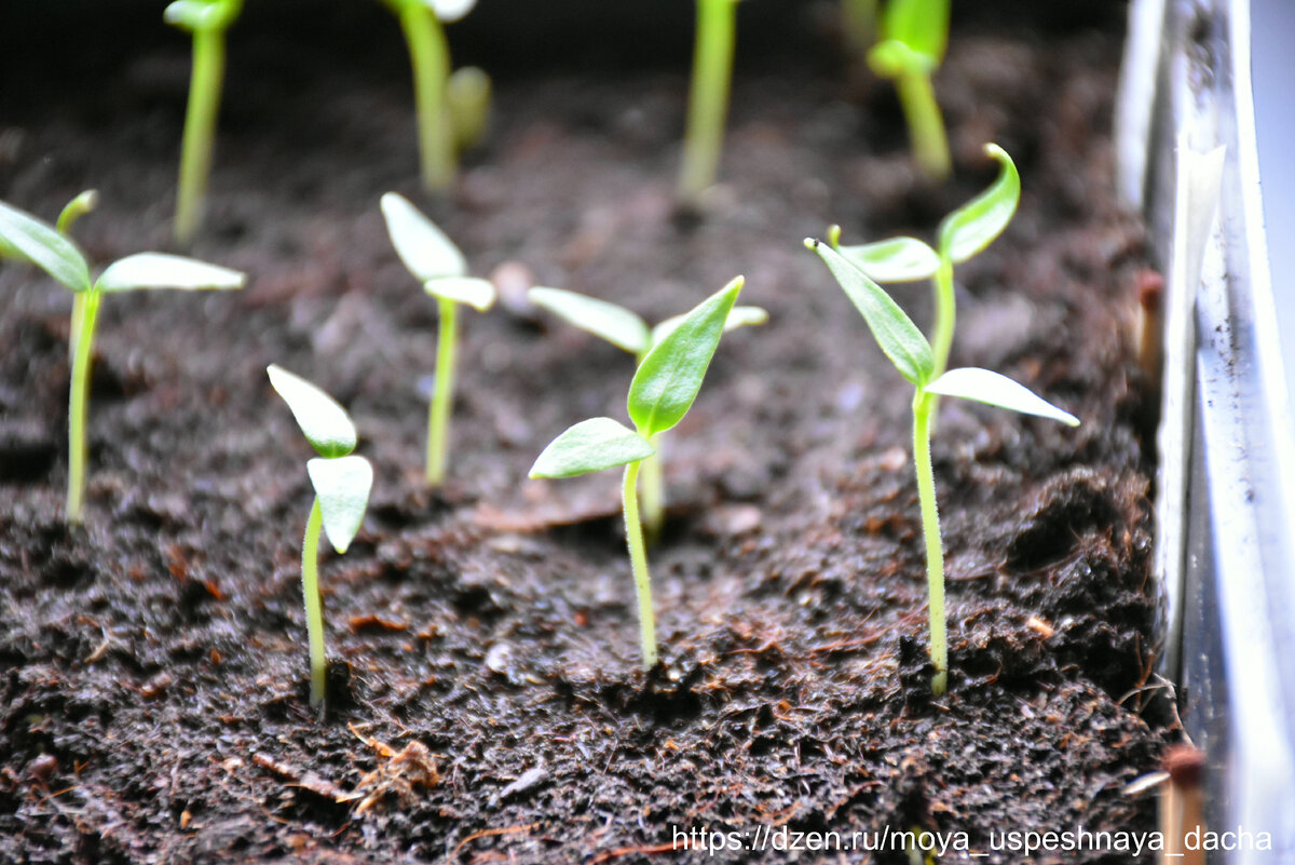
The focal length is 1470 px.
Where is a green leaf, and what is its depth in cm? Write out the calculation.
Pixel: (679, 365)
Endpoints: (639, 433), (739, 276)
Apparent span = sqrt((739 - 639)^2 + (433 - 276)^2) = 186 px
Physical span: about 1.8 cm
Depth = focal length * physical span / apparent span = 1470 * 1.8 / 186 = 14.2 cm
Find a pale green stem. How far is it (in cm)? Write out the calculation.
Pixel: (931, 537)
Endpoints: (918, 391), (941, 691)
Apparent span = sqrt((941 - 918)^2 + (691 - 391)^2) = 301 px
Physical span: about 3.0 cm
Depth = focal length * physical span / apparent span = 1470 * 3.0 / 301 = 14.7 cm
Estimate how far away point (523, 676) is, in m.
0.161
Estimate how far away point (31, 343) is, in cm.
19.0
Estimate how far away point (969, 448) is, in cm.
17.5
